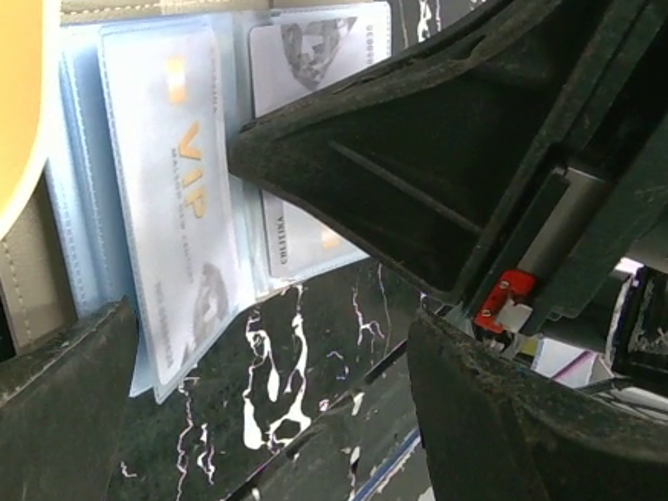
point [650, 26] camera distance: 117 millimetres
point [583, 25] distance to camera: 124 millimetres
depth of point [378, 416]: 322 millimetres
